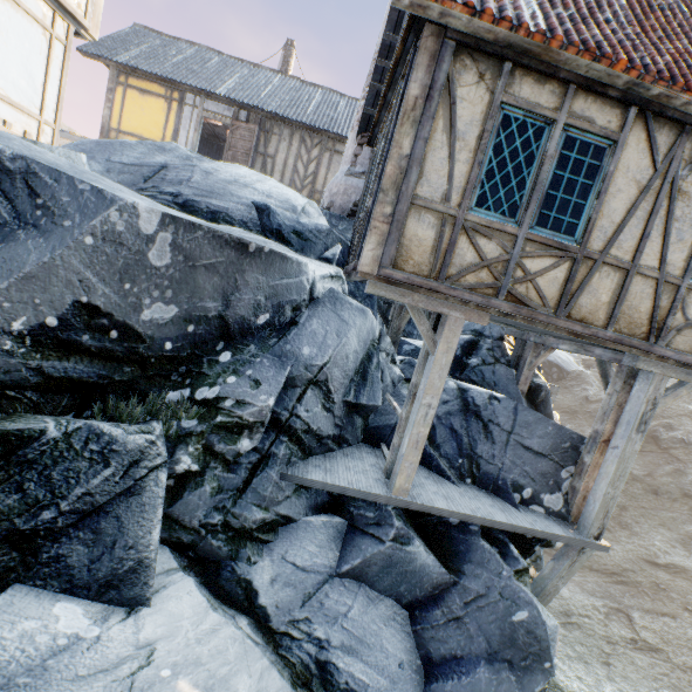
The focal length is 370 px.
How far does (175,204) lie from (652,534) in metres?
23.9

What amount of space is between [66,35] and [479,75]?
9.63 metres

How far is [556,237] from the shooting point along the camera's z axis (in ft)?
16.7

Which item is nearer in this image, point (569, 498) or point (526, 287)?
point (526, 287)

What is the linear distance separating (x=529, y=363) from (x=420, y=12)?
7.02 m

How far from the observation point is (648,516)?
19008 mm

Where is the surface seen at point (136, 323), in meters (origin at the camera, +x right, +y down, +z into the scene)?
(-2.27, -0.24, 4.02)

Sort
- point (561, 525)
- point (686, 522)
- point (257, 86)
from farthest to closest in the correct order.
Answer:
point (686, 522) > point (257, 86) > point (561, 525)

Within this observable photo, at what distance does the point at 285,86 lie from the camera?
17.1 meters

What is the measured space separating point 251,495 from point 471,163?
5.27 meters

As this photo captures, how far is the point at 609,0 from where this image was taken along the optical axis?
18.8 ft

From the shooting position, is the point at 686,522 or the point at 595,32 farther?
the point at 686,522

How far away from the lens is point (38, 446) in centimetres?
324

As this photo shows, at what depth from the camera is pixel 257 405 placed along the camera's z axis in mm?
4755

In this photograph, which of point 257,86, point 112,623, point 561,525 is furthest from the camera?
point 257,86

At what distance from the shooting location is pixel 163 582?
4.17 meters

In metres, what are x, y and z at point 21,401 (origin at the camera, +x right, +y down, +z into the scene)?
(-3.16, 0.54, 3.58)

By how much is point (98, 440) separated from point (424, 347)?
4.41 metres

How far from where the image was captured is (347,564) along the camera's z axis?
224 inches

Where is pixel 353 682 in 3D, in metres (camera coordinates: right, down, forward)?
(0.09, 4.44, 4.84)

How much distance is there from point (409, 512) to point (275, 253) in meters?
4.98

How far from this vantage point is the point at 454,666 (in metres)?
5.36
